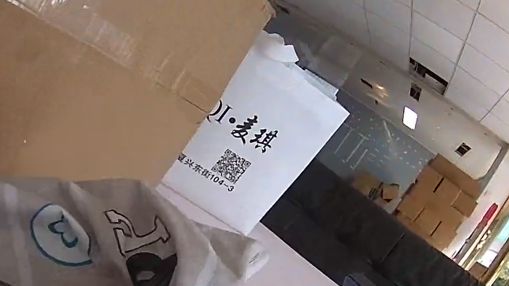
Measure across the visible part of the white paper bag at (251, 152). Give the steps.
Actual size ≈ 25.7 cm
Edge pixels: (210, 214), (304, 73)
Size in pixels = √((304 - 210)² + (214 - 73)²) = 169 px
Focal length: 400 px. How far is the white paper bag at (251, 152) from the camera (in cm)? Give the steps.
Depth = focal length · actual size / size in pixels = 400 · 25.7 / 169 = 60.8 cm
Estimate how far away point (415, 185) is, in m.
3.709
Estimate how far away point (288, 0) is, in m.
5.076
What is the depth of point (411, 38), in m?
3.809
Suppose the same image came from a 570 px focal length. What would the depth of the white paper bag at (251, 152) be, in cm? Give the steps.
Depth = focal length · actual size / size in pixels = 570 · 25.7 / 169 = 86.7 cm
